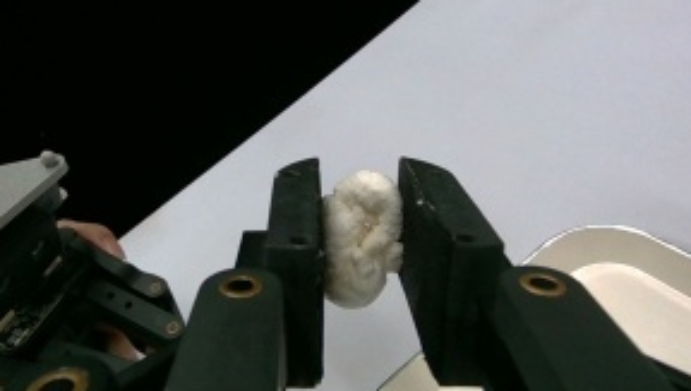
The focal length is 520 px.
What's the camera's distance to point (373, 128) in cm? approximately 41.8 cm
Determine the distance from point (399, 63) to point (27, 337). (Unit: cm) approximately 36.7 cm
Which is closest to the camera between point (416, 128) and point (399, 63)? point (416, 128)
depth from camera for point (5, 255)
(Unit: cm) approximately 18.8 cm
Could you check which is nearer to the camera, point (267, 135) or point (337, 337)? point (337, 337)
